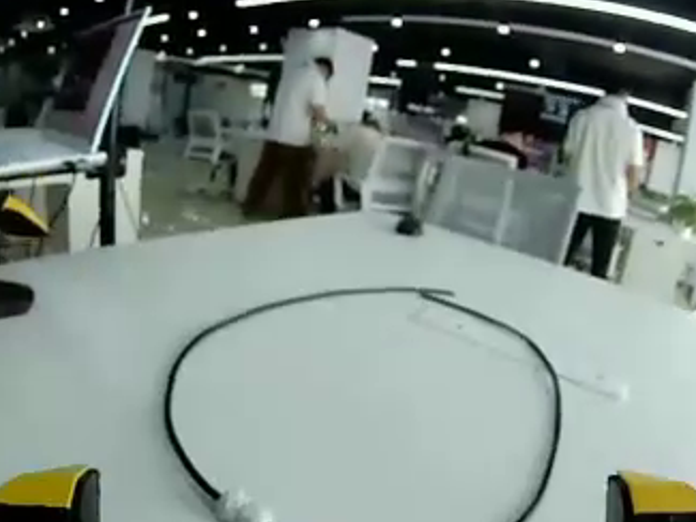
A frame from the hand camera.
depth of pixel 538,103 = 314 centimeters
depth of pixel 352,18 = 529 centimeters
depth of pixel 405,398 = 41 centimeters
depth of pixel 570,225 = 113 centimeters
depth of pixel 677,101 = 480 centimeters
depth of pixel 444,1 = 471 centimeters
